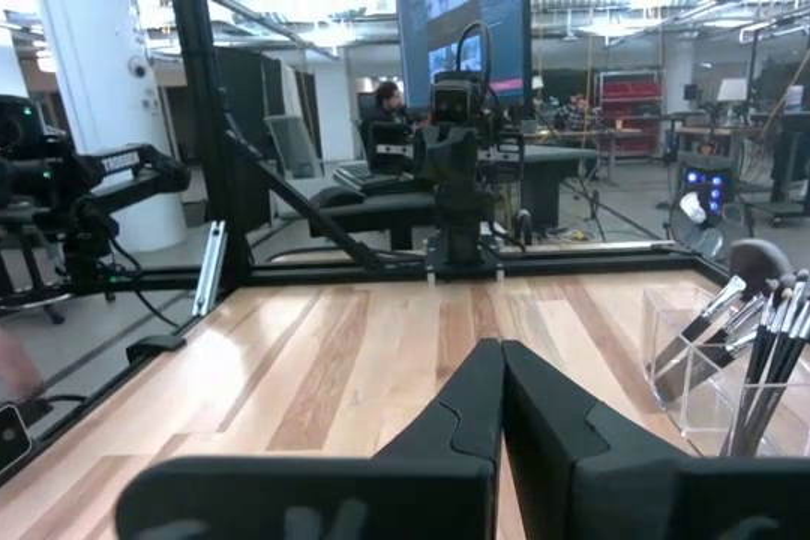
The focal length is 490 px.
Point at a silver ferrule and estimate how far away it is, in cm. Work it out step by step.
Pixel: (729, 293)
Edges: (706, 318), (743, 279)
Apparent size = sqrt((743 - 706)**2 + (318 - 279)**2) = 54 px
Actual size ~ 4.5 cm
Distance = focal length * actual size / apparent size = 490 * 4.5 / 54 = 40.8 cm
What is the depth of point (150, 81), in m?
3.42
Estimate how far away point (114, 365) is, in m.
0.53
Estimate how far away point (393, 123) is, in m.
0.57
